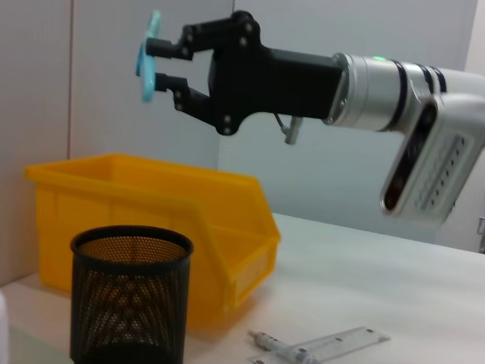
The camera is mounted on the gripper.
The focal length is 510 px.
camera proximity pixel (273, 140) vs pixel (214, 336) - Pixel (214, 336)
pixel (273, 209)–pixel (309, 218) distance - 6.8 centimeters
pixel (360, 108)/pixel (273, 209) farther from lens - Pixel (273, 209)
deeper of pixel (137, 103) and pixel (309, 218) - Pixel (309, 218)
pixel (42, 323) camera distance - 43.5 centimeters
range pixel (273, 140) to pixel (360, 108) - 56.7 centimeters
